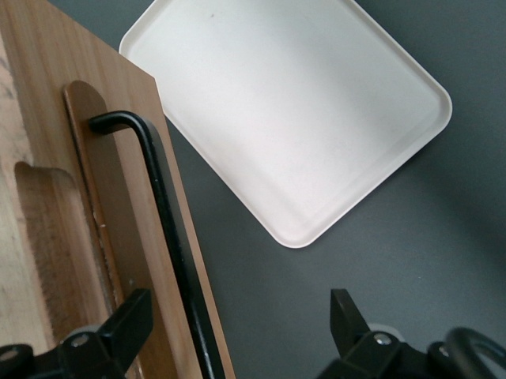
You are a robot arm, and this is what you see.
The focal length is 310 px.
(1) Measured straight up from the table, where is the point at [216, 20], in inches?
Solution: 0.0
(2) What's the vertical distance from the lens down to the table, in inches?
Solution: 16.0
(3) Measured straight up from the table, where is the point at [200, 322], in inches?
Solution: 10.6
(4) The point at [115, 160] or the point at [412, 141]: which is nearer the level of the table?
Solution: point at [412, 141]
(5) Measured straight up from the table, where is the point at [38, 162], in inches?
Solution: 11.9
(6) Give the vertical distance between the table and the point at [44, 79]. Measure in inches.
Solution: 11.3
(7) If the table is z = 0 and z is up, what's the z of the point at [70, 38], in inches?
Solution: 10.3
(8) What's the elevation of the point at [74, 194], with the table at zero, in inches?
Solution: 11.2
